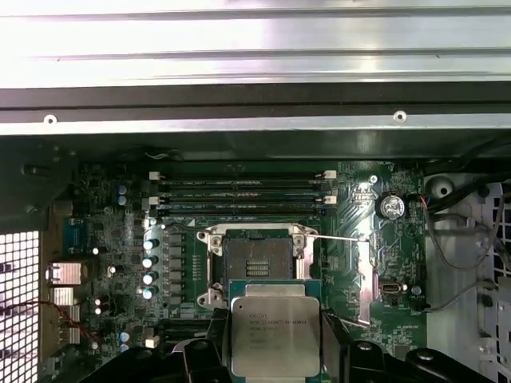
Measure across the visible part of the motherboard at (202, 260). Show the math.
Physical size: about 29.7 cm
Edge pixels: (59, 265), (424, 254)
Apparent size = sqrt((424 - 59)^2 + (265 - 254)^2) = 365 px
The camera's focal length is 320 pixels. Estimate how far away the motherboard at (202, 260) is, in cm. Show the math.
Depth = focal length * physical size / apparent size = 320 * 29.7 / 365 = 26.0 cm
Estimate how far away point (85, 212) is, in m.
0.272
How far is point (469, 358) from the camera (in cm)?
27.7
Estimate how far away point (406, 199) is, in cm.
26.9
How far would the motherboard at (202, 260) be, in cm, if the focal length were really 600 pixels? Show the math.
Depth = focal length * physical size / apparent size = 600 * 29.7 / 365 = 48.8 cm
